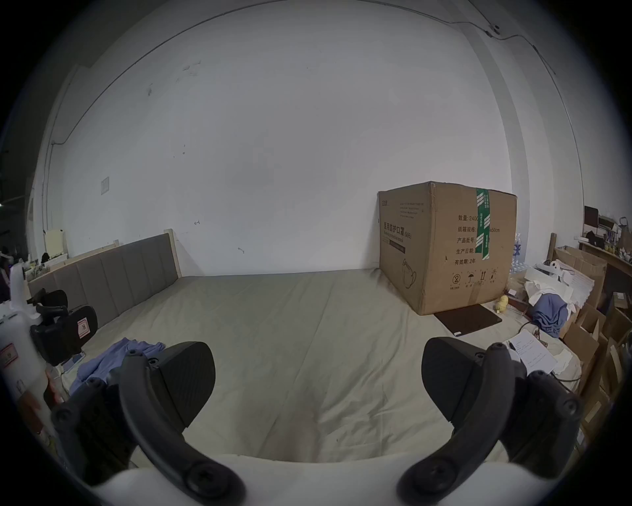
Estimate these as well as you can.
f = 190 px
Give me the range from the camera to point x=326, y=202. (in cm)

About 112.9 cm from the camera.

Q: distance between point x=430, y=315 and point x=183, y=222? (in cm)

~148.6 cm

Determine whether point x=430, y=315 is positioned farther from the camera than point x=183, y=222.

no

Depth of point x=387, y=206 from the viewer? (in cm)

Roughly 92.7 cm from the viewpoint.

